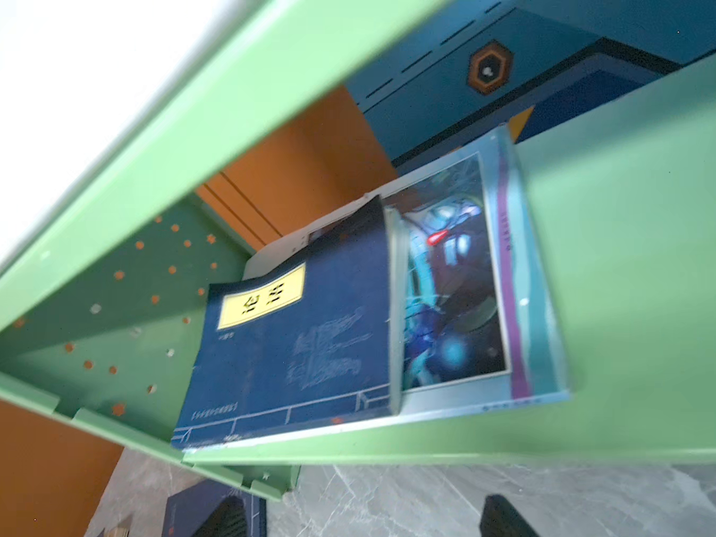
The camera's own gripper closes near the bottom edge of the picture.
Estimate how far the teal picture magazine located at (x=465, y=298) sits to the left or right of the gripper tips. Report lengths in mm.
My estimate is 57 mm right.
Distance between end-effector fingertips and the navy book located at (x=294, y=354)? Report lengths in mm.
The fingertips are 146 mm from the navy book located at (x=294, y=354).
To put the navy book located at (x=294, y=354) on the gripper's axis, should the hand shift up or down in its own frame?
In the gripper frame, pointing straight at the navy book located at (x=294, y=354) requires the gripper to move down.
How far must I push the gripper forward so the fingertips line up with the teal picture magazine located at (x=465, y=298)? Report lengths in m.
0.109 m or so.
